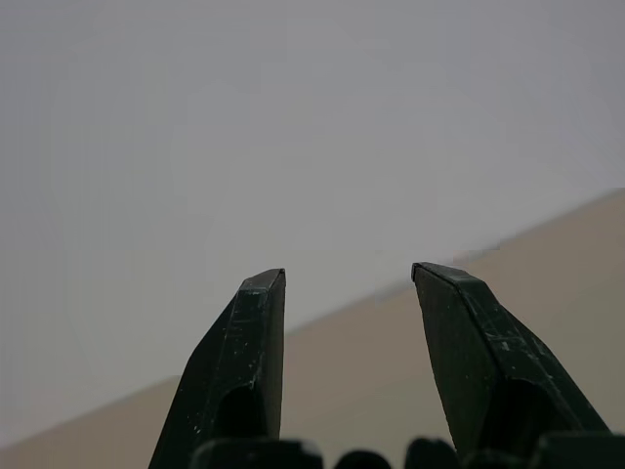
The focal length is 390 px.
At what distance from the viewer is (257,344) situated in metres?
0.066

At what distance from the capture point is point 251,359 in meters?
0.064

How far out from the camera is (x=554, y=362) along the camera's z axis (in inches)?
2.46

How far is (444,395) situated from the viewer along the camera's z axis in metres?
0.083

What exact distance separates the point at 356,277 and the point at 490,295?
0.506 m

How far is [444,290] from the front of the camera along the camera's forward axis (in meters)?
0.082

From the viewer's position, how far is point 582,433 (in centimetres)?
5.8

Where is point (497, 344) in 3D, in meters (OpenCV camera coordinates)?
(0.031, 0.018, 0.064)

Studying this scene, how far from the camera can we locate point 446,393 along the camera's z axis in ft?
0.266

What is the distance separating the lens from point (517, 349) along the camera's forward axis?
0.209ft

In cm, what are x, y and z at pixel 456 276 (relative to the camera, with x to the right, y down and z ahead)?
(3.2, 0.8, 8.4)

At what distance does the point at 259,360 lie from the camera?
6.3 centimetres

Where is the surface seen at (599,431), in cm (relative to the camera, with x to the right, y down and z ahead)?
(4.4, 3.0, 5.9)

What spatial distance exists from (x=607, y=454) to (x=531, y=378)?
1.2cm
